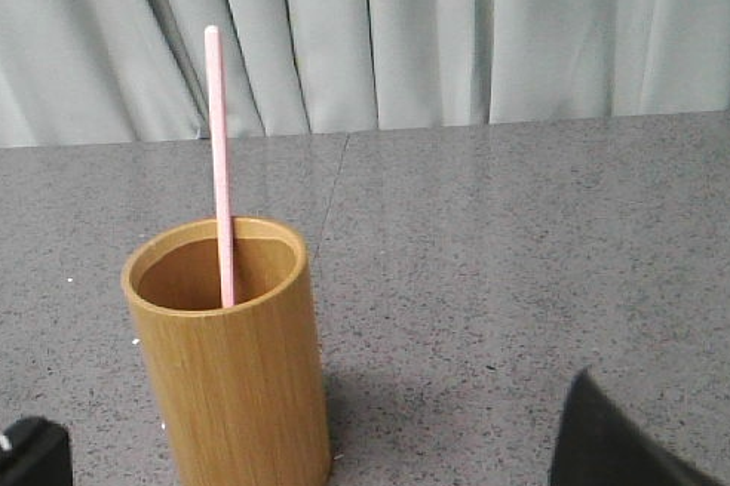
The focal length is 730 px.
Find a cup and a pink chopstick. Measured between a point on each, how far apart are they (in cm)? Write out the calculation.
Cup: at (233, 371), depth ≈ 30.3 cm
Pink chopstick: at (214, 45), depth ≈ 33.8 cm
Difference in the image plane ≈ 14.6 cm
Depth difference = 33.8 - 30.3 = 3.5 cm
Straight-line distance = √(difference in the image plane² + depth difference²) = √(14.6² + 3.5²) = 15.0 cm
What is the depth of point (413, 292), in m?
0.51
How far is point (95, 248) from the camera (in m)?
0.61
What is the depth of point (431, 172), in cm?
65.3
